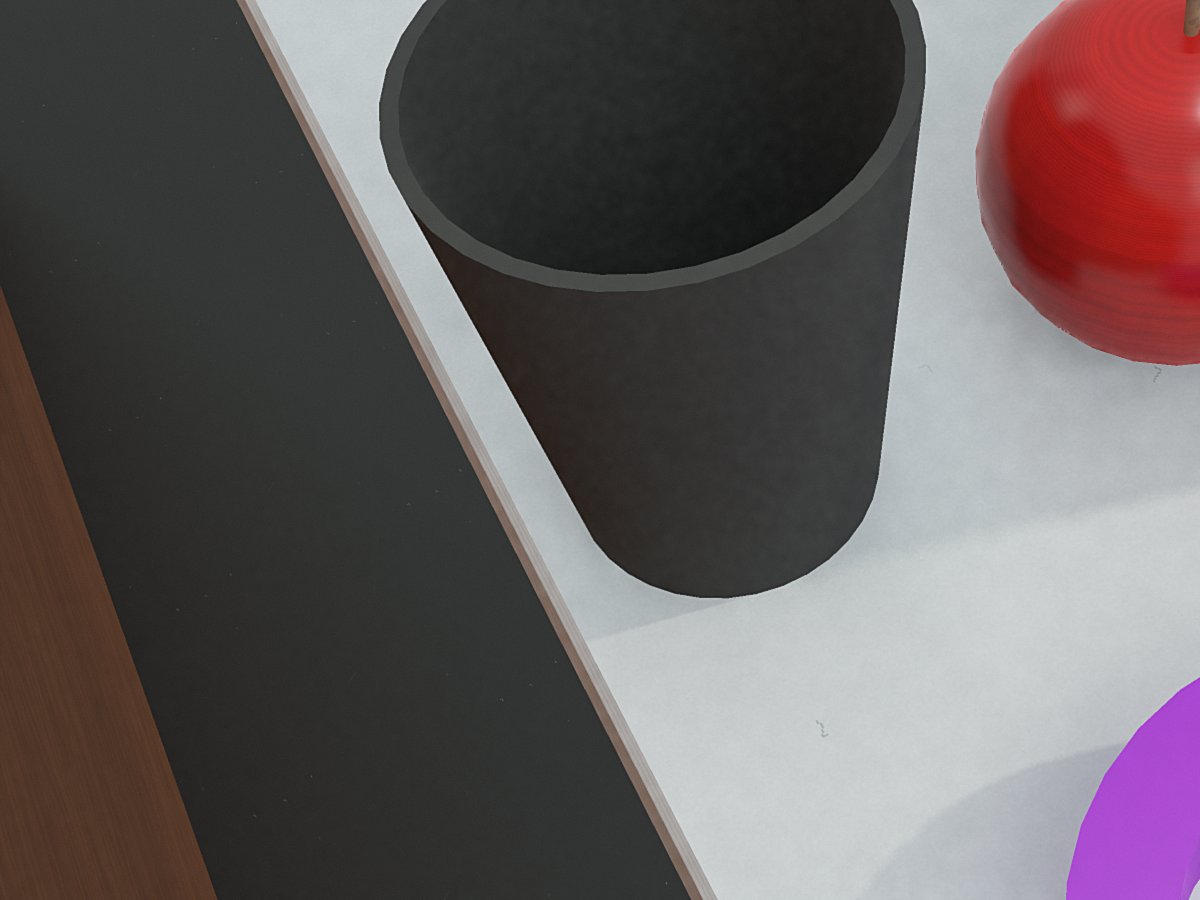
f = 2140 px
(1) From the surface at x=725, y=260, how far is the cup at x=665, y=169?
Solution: About 9 centimetres apart.
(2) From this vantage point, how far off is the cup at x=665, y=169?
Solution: I'd say 38 centimetres.
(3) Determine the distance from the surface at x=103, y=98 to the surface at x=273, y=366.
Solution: 34 centimetres
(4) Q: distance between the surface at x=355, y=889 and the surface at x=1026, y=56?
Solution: Roughly 104 centimetres.
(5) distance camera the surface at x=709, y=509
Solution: 35 centimetres, roughly.
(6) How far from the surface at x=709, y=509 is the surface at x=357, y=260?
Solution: ~129 centimetres
